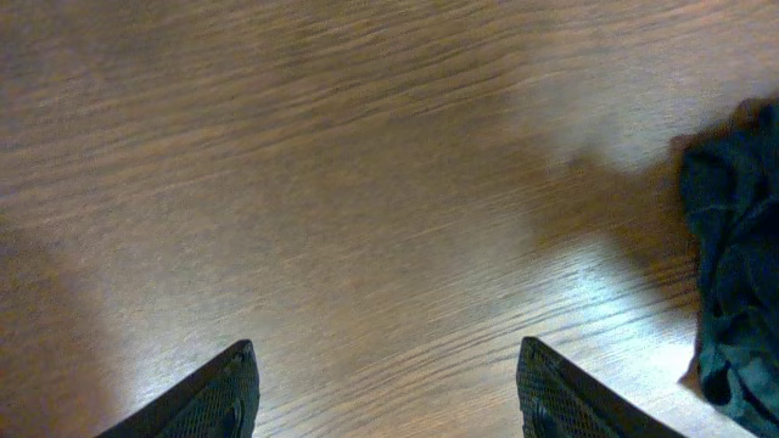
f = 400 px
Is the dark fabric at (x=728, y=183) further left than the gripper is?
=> no
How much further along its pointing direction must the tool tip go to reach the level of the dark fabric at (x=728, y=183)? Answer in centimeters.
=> 14.3 cm
